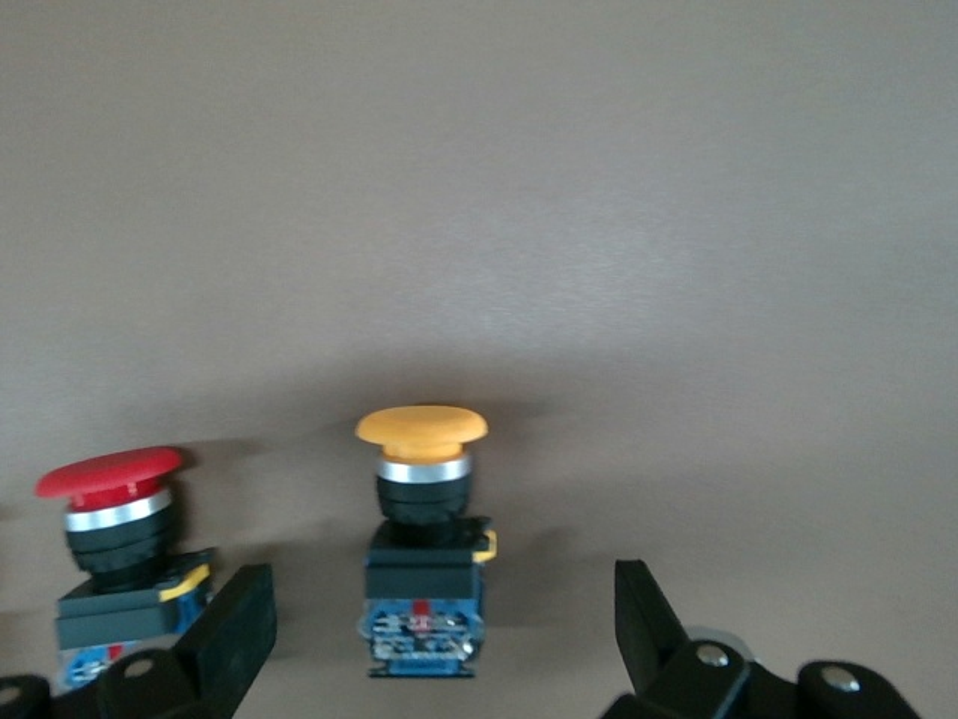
Can you confirm whether the yellow cap near (424,433) is narrower than 0.77 centimeters?
No.
Quick one: in the image, is the yellow cap near (424,433) right of the red-capped button or left of it?
Right.
